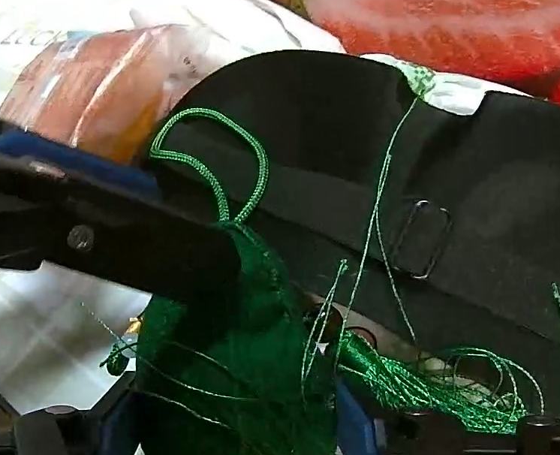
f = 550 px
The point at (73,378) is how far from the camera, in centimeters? About 18.8 cm from the camera.
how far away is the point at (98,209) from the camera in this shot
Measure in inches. Estimated at 4.6 in.
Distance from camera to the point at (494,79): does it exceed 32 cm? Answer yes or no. No
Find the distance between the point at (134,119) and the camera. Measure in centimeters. About 22.2 cm.
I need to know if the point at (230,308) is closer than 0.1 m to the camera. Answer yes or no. No
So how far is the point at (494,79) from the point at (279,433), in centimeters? Approximately 18.1 cm.
